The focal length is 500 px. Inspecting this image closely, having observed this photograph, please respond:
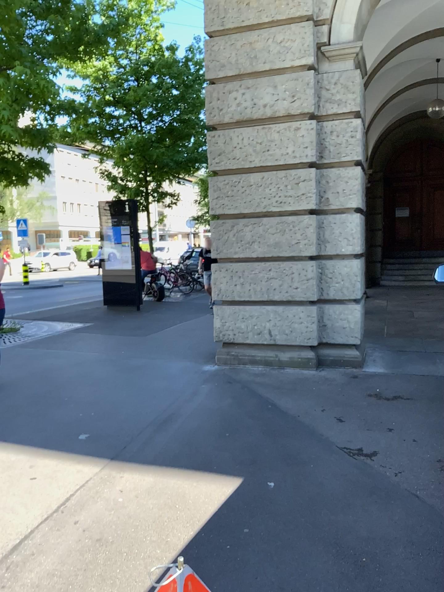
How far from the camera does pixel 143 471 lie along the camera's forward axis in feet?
10.4

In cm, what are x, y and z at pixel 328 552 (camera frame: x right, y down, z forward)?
(50, 121, 233)

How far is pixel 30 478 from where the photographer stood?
3092 millimetres

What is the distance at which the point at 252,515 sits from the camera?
2648mm

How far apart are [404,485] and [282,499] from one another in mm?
770

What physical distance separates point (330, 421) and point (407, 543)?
1.66 m

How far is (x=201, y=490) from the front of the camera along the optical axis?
2920 millimetres

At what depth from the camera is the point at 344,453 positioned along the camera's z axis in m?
3.44

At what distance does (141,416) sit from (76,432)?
0.57m

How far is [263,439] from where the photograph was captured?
3695mm

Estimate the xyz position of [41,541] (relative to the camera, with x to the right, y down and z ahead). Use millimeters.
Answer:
(-877, 1194, 2398)

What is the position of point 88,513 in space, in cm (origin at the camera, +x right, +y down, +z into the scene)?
(-73, 118, 267)

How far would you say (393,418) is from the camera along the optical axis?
4.06m

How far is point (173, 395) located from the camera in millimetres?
4770

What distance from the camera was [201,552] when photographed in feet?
7.66
